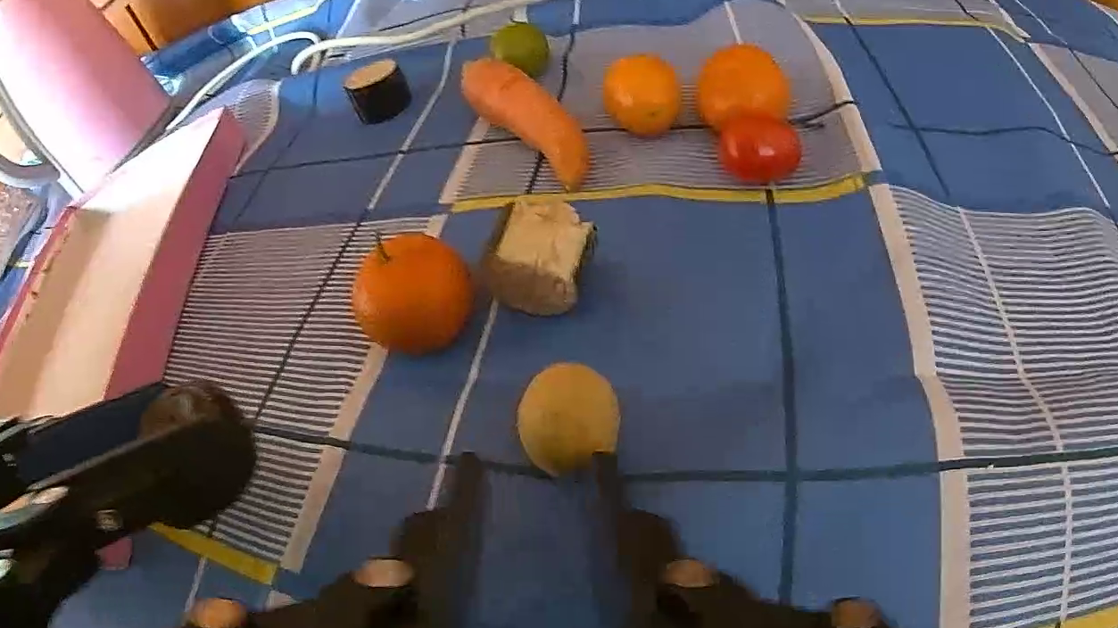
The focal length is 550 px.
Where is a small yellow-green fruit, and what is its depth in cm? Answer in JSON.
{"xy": [570, 416], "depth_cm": 12.6}
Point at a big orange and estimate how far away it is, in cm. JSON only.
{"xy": [413, 302], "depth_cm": 15.8}
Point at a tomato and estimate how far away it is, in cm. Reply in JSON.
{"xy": [760, 146], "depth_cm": 17.6}
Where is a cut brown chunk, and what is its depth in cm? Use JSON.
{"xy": [539, 257], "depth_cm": 15.6}
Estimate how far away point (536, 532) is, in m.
0.130
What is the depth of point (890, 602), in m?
0.092
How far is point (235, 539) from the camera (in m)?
0.147
